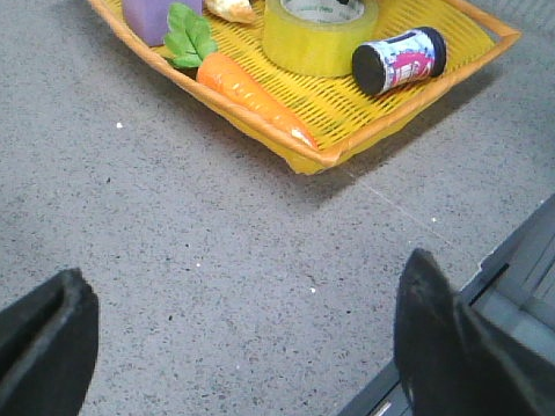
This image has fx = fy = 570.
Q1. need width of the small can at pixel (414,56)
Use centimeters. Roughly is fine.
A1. 4 cm

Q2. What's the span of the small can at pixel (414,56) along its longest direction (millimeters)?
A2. 88 mm

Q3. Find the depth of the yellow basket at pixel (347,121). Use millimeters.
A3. 503 mm

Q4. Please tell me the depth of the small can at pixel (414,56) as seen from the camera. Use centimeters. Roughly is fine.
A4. 51 cm

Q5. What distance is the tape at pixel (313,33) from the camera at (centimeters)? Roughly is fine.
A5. 52 cm

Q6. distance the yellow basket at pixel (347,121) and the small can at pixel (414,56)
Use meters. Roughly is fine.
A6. 0.09 m

